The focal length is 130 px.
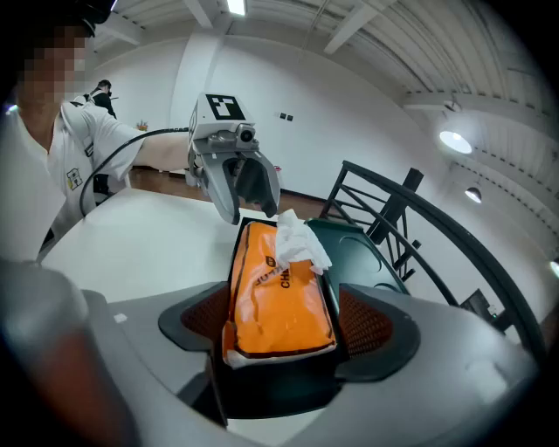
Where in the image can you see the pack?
[279,297]

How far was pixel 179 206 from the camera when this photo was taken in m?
0.282

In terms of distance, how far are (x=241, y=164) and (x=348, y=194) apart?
1.041m

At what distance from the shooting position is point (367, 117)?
1737 millimetres

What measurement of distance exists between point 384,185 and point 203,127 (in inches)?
36.42

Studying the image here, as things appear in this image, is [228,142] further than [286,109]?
No

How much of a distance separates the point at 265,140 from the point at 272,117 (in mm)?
406

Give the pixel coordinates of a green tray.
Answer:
(358,253)

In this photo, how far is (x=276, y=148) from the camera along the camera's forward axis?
2132mm

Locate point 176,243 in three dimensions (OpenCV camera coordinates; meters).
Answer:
(-0.198, 0.040, 0.212)

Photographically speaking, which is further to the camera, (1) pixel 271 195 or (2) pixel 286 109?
(2) pixel 286 109

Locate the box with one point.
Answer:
(279, 384)

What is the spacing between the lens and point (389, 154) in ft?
6.924

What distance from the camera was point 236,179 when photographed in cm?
21.5

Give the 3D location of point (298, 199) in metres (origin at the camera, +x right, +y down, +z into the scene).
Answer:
(0.349, -0.453, 2.583)

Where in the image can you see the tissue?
(297, 241)

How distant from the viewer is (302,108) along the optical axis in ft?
5.690

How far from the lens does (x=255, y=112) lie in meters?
1.751

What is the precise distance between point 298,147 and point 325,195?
1127mm

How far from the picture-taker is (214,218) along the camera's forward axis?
288 millimetres
